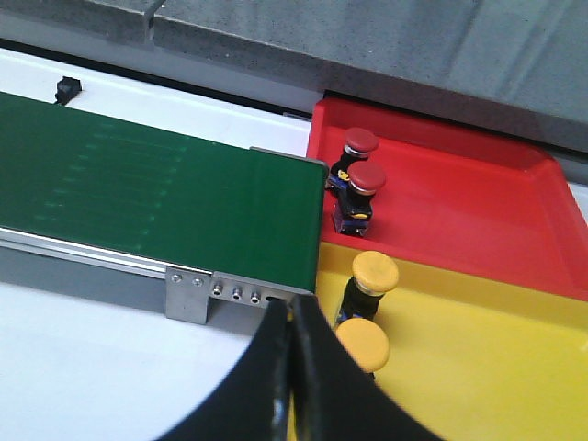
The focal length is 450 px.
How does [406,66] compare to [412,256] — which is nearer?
[412,256]

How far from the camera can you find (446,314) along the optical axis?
1.401 ft

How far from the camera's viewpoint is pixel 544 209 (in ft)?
1.844

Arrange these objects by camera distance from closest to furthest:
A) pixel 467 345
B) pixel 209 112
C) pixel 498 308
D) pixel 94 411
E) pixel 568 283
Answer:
pixel 94 411
pixel 467 345
pixel 498 308
pixel 568 283
pixel 209 112

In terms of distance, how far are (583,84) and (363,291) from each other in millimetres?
507

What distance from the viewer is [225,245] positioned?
0.349 m

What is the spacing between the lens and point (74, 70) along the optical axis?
589 mm

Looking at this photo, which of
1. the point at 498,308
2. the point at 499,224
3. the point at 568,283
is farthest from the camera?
the point at 499,224

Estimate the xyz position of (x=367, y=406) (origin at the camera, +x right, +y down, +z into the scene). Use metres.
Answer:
(0.012, 0.030, 0.069)

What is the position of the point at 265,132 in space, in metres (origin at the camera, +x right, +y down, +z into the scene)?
(-0.033, -0.098, 0.577)

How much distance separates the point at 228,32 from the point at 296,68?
9.0cm

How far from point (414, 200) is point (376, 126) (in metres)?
0.125

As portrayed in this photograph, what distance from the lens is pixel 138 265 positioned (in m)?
0.334

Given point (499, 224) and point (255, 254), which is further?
point (499, 224)

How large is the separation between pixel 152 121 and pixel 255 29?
6.62 inches

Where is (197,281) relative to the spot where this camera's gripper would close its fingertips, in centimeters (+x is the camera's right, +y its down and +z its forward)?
(-7.3, 2.1, 21.8)

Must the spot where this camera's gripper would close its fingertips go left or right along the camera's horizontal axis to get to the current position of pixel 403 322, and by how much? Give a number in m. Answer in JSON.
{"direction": "right", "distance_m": 0.100}

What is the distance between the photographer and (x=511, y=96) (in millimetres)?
561

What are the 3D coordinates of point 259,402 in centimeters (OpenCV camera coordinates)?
(-0.5, 3.0, 7.1)

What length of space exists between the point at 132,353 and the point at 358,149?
0.281m

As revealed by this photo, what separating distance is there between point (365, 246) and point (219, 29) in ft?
1.020

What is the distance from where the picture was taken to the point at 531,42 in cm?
70.9

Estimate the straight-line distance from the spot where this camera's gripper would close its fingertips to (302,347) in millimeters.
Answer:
28

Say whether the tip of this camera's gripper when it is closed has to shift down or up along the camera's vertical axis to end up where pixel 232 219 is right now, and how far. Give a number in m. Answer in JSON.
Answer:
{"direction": "up", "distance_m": 0.024}

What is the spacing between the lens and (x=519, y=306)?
43.7 cm

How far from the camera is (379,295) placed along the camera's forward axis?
0.354 m

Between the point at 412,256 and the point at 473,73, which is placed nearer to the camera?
the point at 412,256
